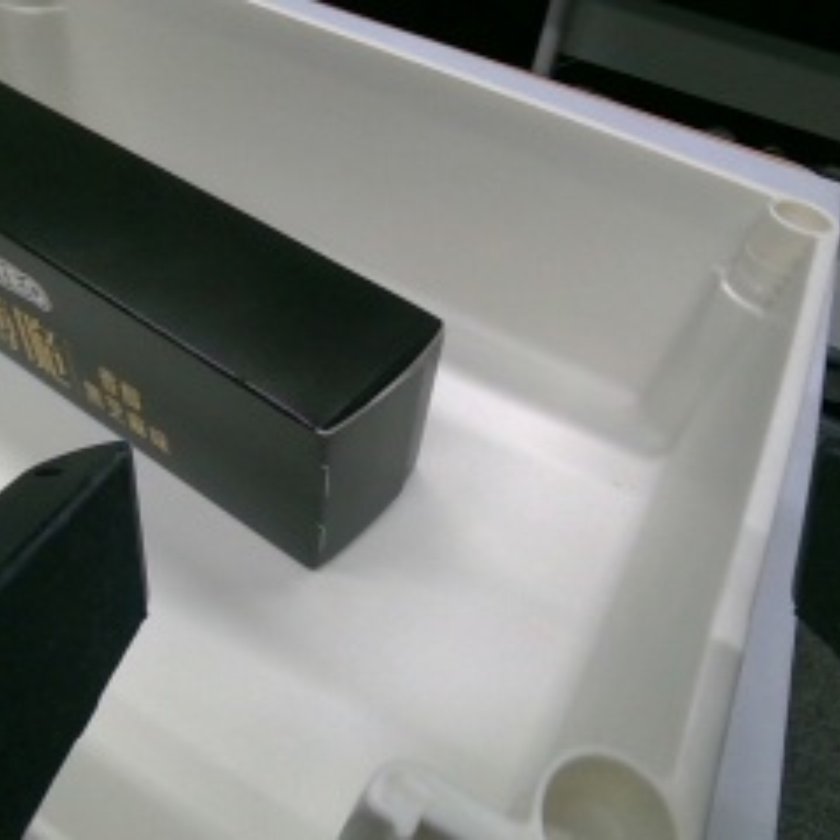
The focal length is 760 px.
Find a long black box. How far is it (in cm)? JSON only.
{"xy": [246, 358], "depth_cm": 16.6}
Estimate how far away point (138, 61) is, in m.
0.278
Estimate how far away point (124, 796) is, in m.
0.154
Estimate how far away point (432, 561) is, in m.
0.204
